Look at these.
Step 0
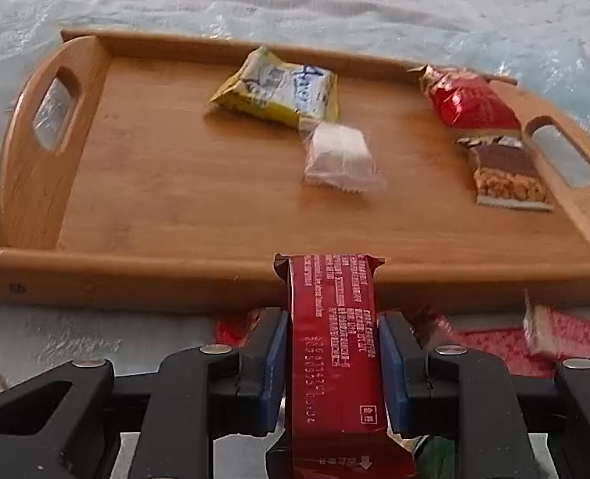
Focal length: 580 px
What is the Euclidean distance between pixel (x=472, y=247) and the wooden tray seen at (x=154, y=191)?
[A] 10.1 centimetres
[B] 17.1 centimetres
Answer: B
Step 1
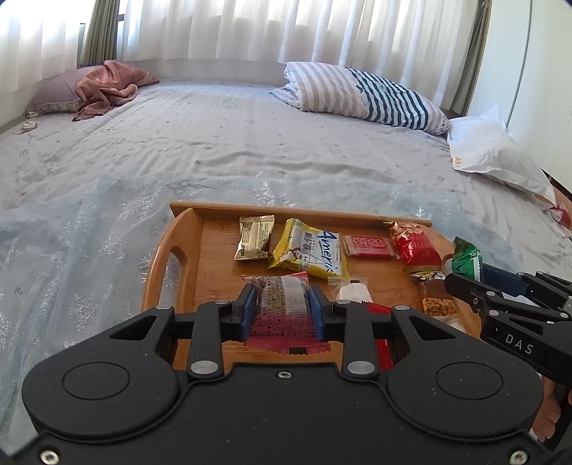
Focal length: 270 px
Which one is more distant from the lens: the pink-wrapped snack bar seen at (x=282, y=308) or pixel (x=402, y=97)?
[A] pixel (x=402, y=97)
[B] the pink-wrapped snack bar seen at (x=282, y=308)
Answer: A
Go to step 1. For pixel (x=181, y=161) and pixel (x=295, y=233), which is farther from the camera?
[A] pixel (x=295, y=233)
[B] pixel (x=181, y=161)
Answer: B
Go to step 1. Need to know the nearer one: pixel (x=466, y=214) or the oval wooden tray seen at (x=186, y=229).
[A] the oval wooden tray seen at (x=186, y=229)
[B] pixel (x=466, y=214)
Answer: A
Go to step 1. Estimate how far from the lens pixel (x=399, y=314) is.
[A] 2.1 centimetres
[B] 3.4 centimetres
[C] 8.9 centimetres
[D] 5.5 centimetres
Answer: C
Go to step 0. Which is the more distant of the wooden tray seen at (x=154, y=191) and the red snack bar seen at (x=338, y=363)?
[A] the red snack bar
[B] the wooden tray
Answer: B
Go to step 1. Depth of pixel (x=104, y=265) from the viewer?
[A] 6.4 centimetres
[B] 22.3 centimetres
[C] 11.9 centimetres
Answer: B
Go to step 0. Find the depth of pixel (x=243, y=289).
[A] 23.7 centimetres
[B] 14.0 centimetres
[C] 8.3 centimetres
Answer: A
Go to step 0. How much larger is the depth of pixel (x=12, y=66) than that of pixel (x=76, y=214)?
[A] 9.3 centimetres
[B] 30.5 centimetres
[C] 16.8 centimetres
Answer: A
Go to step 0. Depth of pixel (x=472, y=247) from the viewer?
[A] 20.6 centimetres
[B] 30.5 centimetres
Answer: B
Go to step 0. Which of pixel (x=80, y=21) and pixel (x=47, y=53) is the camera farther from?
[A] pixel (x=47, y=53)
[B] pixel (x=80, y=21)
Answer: B
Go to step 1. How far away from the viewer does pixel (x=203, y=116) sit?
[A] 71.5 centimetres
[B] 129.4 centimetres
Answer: A
